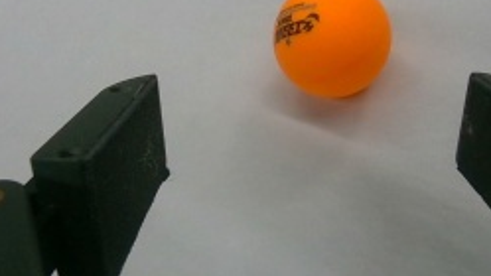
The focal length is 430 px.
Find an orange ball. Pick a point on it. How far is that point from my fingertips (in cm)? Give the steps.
Where the fingertips would meet: at (315, 135), depth ≈ 11.2 cm
Orange ball: at (332, 36), depth ≈ 12.8 cm
Ahead = object depth - fingertip depth = 12.8 - 11.2 = 1.6 cm
Right of the fingertips ≈ 0.6 cm
Down from the fingertips ≈ -2.9 cm
Total distance = √(ahead² + right² + down²) = √(1.6² + 0.6² + (-2.9)²) = 3.4 cm
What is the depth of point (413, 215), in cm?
13.2
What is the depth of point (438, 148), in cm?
14.0
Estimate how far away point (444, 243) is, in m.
0.125
